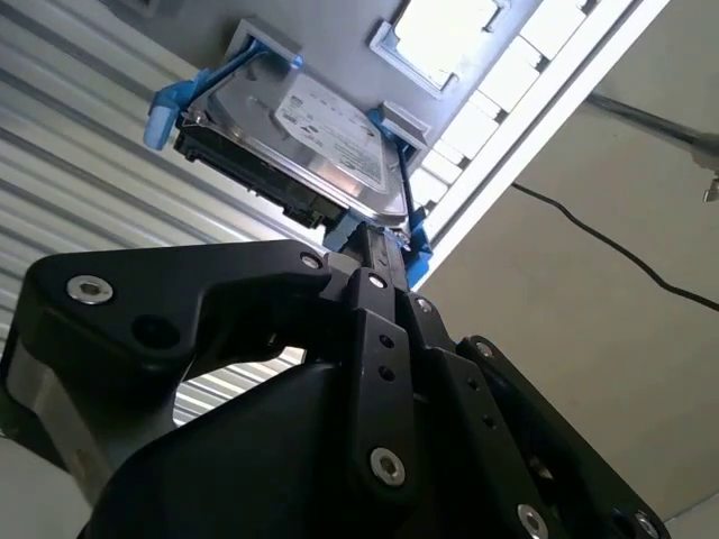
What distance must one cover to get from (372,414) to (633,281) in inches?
59.59

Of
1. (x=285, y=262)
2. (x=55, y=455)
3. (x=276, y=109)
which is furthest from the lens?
(x=276, y=109)

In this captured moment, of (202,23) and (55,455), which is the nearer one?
(55,455)

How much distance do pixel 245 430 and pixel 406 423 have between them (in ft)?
0.087

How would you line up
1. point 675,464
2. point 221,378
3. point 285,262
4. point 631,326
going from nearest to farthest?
point 285,262 < point 221,378 < point 631,326 < point 675,464

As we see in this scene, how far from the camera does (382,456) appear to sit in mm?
67

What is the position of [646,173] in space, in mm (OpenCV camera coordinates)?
(762, -247, 1160)

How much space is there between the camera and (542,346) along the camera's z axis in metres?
1.488

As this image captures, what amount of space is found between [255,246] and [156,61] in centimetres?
24.2

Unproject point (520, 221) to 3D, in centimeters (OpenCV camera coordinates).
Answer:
(45.4, -12.6, 123.4)

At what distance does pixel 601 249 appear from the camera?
4.202 feet

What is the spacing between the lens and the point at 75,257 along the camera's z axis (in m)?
0.076

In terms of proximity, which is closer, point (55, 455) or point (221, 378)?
point (55, 455)

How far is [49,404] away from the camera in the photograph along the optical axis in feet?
0.231

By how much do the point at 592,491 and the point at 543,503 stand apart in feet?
0.063

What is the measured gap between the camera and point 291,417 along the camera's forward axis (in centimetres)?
7.5

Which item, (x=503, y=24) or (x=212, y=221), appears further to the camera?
(x=212, y=221)

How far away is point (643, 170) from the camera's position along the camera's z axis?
1155 millimetres

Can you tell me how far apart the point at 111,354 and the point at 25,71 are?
317 millimetres

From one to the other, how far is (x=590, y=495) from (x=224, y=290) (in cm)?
8.0

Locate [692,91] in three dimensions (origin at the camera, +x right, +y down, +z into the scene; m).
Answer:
(0.806, -0.423, 1.059)

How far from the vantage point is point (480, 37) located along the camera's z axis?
0.873 ft

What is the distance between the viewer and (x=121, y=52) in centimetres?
28.0
